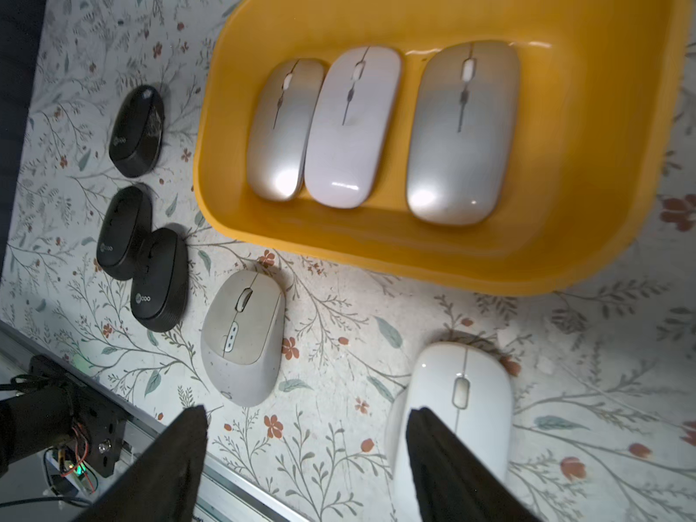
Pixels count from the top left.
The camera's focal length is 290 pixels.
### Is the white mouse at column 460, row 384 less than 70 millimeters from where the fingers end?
No

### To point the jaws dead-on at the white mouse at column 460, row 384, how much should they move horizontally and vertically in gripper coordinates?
Right 90 millimeters / down 55 millimeters

